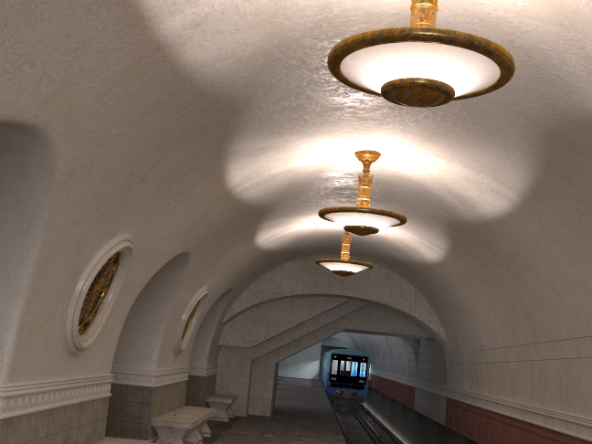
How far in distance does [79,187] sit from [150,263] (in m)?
3.38

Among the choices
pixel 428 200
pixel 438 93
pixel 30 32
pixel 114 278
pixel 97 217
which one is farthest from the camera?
pixel 428 200

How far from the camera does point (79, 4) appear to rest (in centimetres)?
414

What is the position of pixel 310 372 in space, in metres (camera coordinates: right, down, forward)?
(0.98, 10.41, 55.71)

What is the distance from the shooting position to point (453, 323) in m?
17.0

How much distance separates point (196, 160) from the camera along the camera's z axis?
25.3 ft

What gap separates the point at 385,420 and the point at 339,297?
1626 cm

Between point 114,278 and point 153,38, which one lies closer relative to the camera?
point 153,38

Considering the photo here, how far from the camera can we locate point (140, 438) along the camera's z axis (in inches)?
464

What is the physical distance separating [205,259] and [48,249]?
595 centimetres

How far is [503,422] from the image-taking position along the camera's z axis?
1340 cm

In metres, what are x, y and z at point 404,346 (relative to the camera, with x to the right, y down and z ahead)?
(3.62, 4.18, 26.97)

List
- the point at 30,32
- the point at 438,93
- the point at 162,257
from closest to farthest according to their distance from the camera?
the point at 30,32 → the point at 438,93 → the point at 162,257

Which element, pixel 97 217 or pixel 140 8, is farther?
pixel 97 217

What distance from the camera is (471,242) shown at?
38.2 ft

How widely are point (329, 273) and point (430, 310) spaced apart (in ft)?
8.10

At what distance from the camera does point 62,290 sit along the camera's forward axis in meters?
6.86

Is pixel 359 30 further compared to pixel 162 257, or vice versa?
pixel 162 257

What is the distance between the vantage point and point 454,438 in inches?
714

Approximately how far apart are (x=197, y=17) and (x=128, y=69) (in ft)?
1.82

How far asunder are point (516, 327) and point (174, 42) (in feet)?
28.1

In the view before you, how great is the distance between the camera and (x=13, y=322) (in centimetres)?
608

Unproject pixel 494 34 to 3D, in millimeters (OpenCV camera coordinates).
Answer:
(1364, -1286, 5630)
